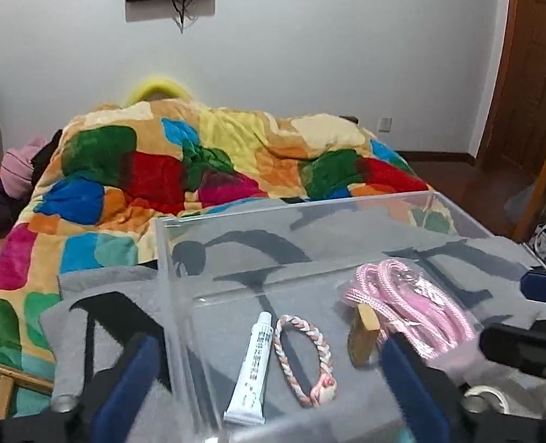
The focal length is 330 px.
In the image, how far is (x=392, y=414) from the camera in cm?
16.1

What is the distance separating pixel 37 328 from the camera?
1.089 feet

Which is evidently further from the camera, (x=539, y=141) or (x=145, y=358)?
(x=539, y=141)

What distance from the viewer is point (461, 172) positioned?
213.6 cm

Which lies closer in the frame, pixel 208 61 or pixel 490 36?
pixel 208 61

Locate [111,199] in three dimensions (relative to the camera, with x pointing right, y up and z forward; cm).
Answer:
(-30.0, 4.5, 55.8)

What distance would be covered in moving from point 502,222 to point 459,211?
5.933 feet

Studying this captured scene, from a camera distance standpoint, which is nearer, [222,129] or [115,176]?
[115,176]

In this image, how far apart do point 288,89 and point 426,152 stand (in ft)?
3.799

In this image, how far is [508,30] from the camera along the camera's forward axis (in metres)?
1.556

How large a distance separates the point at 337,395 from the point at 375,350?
0.048 metres

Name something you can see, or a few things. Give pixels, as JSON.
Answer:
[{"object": "braided bracelet", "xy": [303, 359]}]

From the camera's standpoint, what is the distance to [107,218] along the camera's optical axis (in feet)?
1.770

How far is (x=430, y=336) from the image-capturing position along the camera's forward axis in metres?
0.207

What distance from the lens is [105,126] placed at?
0.605 m

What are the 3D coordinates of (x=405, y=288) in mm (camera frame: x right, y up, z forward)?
(108, -53, 248)

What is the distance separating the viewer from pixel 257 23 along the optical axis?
141.3 cm

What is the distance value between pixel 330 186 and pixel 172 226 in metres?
0.536
